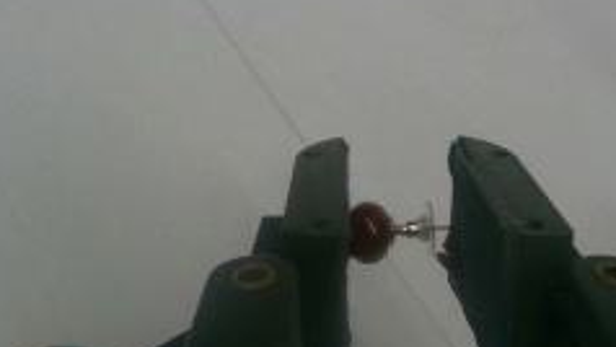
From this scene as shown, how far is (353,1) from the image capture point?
0.663 feet

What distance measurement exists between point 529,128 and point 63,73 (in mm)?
163

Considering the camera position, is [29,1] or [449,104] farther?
[29,1]

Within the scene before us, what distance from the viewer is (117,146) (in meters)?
0.19

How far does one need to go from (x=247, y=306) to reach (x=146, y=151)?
13.8 cm

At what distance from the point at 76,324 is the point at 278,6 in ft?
0.41

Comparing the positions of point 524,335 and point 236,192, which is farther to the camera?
point 236,192

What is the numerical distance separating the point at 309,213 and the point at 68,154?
142 millimetres

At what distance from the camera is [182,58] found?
0.20 m

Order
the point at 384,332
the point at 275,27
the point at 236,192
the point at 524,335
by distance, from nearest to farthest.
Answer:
1. the point at 524,335
2. the point at 384,332
3. the point at 236,192
4. the point at 275,27

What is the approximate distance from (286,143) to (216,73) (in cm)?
3.8

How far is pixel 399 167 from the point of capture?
0.18 metres

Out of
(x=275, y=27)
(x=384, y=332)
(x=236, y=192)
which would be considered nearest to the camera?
(x=384, y=332)

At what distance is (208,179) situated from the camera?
0.607 ft

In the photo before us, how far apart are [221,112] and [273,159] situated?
0.03 meters

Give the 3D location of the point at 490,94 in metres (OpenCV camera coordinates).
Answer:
(0.061, -0.026, 0.182)

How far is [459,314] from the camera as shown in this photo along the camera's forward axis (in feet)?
0.52

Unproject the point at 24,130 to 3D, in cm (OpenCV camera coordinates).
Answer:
(-9.8, -1.5, 20.1)

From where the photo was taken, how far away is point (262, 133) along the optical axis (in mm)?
188

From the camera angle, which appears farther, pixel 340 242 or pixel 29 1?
pixel 29 1

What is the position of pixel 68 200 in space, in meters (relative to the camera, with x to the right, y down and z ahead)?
(-0.077, 0.009, 0.190)

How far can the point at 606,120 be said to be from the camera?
17.3 centimetres

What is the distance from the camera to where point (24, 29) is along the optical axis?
8.55 inches
